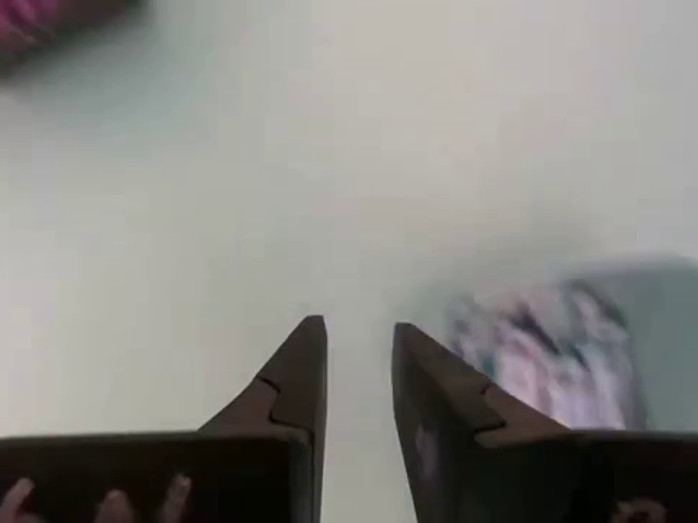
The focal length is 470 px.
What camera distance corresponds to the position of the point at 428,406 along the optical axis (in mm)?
78

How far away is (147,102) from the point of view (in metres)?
0.213

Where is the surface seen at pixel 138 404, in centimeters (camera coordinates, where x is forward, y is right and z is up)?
(22.4, -10.3, -7.0)

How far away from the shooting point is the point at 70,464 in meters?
0.035

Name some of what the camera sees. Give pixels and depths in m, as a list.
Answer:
- teal bin [660,349]: 0.217 m

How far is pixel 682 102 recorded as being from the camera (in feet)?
0.687

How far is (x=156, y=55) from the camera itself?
0.693ft

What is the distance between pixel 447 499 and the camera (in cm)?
7.3

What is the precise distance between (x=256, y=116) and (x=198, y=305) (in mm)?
92

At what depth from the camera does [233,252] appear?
0.218 meters

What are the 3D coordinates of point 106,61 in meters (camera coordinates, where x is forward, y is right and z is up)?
(0.212, -0.112, 0.093)

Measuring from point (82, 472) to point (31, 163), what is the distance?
233 mm

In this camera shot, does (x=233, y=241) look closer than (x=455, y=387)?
No

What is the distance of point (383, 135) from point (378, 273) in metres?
0.062

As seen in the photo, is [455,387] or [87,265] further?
[87,265]

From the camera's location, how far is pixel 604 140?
21.1 cm

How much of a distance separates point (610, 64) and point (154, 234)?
0.215m
